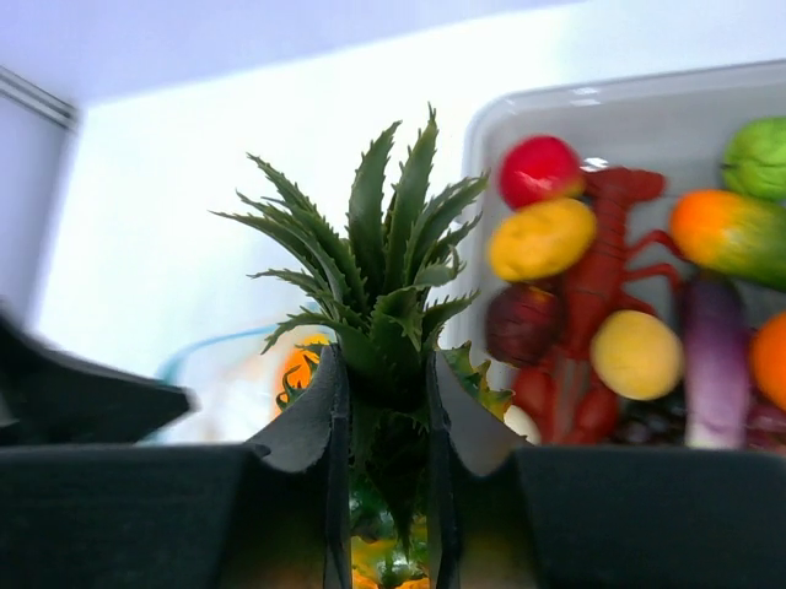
[request] From the image, estimate how long the food at column 538, row 242 really is. In inches, please.
[reply] 3.5
[request] Planning a pinch grasp: is the food at column 538, row 242 narrower than the 3.6 in finger gap?
[reply] yes
